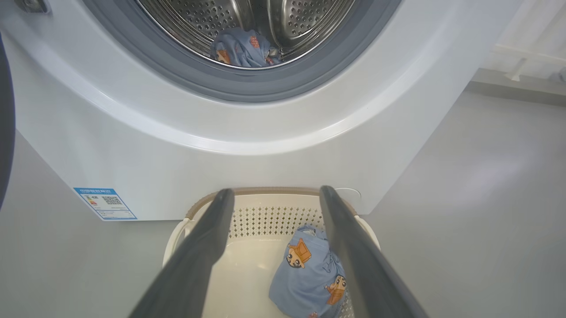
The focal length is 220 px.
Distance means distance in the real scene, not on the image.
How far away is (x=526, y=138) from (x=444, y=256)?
92.6 centimetres

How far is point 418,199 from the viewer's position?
61.3cm

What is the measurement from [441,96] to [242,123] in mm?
278

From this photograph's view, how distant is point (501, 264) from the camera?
19.75 inches

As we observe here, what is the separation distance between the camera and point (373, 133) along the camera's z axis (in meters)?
0.326

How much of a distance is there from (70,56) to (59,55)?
1.0 centimetres

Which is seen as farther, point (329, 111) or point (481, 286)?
point (481, 286)

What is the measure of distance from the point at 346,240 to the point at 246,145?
27.8 cm

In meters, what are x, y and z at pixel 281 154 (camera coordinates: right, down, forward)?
(-0.007, -0.026, 0.338)

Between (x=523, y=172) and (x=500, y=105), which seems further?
(x=500, y=105)

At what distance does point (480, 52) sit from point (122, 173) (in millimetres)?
520

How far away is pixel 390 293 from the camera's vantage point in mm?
55

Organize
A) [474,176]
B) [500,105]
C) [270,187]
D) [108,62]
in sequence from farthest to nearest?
[500,105] → [474,176] → [270,187] → [108,62]

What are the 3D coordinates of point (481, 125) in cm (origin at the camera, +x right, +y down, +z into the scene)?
(89.0, -21.2, 95.7)

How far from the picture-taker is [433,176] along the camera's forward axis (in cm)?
68.7

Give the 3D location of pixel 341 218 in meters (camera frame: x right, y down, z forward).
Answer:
(0.021, 0.018, 0.082)

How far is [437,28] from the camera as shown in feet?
0.773

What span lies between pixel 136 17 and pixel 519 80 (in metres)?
2.015

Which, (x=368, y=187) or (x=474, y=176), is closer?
(x=368, y=187)

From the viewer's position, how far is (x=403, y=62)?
10.38 inches

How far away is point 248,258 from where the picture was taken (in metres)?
0.447

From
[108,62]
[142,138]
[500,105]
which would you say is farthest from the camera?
[500,105]

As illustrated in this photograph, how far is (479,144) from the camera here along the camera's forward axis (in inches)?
33.44
